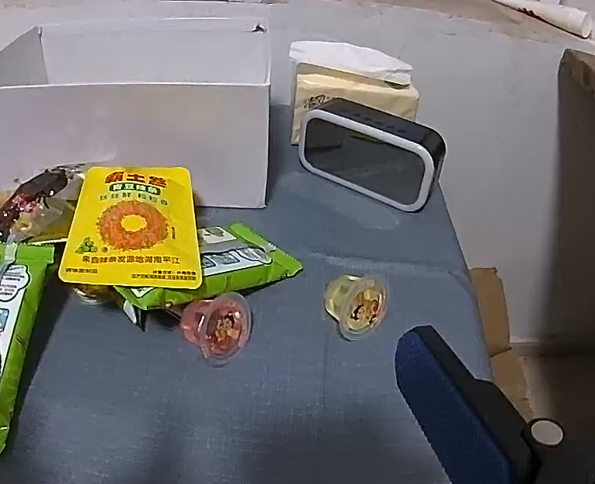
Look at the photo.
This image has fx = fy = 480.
1. Is point (367,297) further away from the camera than point (232,166)? Answer in JSON.
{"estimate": false}
2. Depth of point (135,350) from the viewer? [centimetres] Answer in JSON.
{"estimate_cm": 30}
3. Tell which is farther away: point (330,168) or point (524,442). Answer in JSON.
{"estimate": "point (330,168)"}
4. Report the depth value at point (227,448). [centimetres] Answer in JSON.
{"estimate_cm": 26}
5. In three-dimensional space, how far apart are point (232,166) and point (367,297)? [centimetres] Answer in JSON.
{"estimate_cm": 16}
6. Give the depth of point (195,290) relative to the camera. [centimetres] Answer in JSON.
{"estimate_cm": 30}
7. How distant is point (524,442) from point (227,448)? [centimetres] Answer in JSON.
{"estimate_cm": 22}
